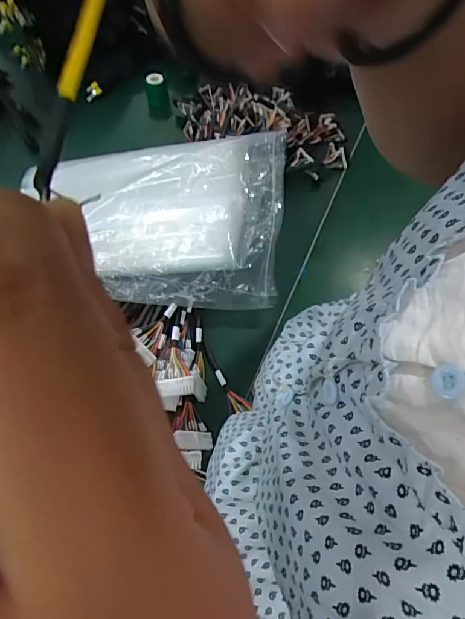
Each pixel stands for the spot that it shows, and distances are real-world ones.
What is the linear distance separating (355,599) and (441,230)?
0.150 metres

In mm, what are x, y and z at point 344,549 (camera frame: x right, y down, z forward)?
(40, 86, 157)

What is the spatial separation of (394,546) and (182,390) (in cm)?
41.3

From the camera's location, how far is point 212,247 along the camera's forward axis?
577 mm

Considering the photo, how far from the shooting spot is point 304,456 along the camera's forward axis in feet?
0.733

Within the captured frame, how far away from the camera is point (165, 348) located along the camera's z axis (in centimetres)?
59.4

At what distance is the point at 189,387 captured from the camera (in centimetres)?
54.1

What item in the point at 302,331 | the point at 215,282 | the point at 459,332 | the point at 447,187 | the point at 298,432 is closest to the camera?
the point at 459,332

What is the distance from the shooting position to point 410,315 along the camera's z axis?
0.178 m

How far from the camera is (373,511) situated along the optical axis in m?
0.166

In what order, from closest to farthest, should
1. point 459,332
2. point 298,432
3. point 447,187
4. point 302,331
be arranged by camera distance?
point 459,332, point 447,187, point 298,432, point 302,331

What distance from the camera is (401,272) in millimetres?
213

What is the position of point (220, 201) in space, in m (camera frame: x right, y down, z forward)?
(-0.016, -0.150, 0.606)

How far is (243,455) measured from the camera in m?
0.341

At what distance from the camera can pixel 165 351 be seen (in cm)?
59.4

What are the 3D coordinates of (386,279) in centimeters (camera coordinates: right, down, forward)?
(8.0, -1.6, 22.5)

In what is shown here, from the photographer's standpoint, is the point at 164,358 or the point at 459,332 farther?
the point at 164,358

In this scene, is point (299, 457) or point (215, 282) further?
point (215, 282)

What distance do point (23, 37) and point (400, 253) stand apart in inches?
35.29

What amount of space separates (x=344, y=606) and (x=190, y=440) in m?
0.412

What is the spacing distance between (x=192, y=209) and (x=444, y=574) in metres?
0.539

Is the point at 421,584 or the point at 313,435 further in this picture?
the point at 313,435

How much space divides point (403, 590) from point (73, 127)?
0.811 metres
